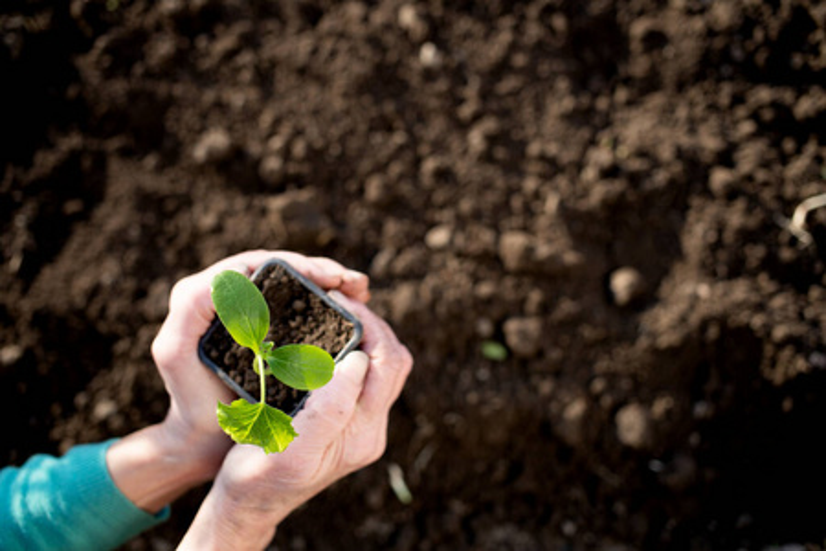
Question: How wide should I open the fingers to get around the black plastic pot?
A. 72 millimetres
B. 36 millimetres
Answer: A

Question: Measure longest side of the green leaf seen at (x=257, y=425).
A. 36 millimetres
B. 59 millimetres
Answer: A

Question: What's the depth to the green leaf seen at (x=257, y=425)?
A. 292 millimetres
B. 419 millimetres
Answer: B

